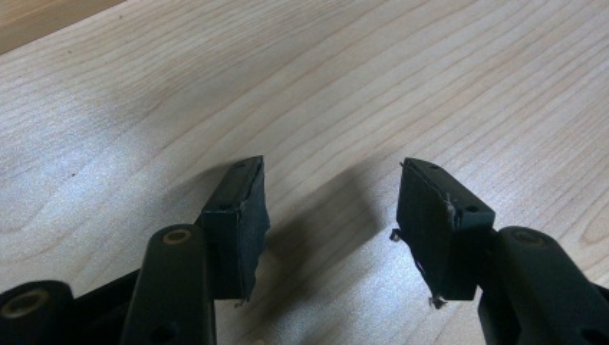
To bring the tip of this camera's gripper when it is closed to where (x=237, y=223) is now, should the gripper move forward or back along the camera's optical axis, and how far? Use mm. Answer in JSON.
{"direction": "back", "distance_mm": 43}

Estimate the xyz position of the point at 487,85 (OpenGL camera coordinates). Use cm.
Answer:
(7.8, 3.7, -13.1)

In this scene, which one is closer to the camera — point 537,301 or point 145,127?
point 537,301

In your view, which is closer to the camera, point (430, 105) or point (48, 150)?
point (48, 150)

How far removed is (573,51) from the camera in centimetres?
14.0

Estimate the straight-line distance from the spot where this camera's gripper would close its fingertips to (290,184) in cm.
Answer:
1.5

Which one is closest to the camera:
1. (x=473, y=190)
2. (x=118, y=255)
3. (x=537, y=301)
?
(x=537, y=301)

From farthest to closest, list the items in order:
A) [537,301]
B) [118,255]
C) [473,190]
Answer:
1. [473,190]
2. [118,255]
3. [537,301]

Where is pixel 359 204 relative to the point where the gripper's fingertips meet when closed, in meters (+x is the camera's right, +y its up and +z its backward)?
(0.010, -0.005, -0.003)

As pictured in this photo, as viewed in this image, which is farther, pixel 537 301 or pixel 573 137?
pixel 573 137

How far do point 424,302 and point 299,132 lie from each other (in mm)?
77

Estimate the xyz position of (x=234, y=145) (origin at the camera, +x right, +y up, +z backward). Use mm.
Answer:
(-25, 9, -112)

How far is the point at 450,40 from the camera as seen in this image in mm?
132

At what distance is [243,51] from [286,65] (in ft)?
0.057

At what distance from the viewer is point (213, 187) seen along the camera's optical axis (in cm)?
10.9

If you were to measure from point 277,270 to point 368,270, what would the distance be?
3.2 centimetres

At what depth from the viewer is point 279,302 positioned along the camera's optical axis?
4.15 inches

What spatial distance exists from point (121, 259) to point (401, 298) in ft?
0.317

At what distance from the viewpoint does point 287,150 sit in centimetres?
11.5

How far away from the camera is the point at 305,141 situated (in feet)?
0.381

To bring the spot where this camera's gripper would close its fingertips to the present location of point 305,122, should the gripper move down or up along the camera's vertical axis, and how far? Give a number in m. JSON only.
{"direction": "up", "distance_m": 0.025}

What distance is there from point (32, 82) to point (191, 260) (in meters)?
0.098

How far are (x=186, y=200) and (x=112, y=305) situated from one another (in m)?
0.047

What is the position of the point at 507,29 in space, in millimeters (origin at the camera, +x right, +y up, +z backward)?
(91, 64, -137)

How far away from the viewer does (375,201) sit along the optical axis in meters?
0.116

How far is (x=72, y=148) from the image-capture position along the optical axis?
4.12 inches

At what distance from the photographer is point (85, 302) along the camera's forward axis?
0.061 m
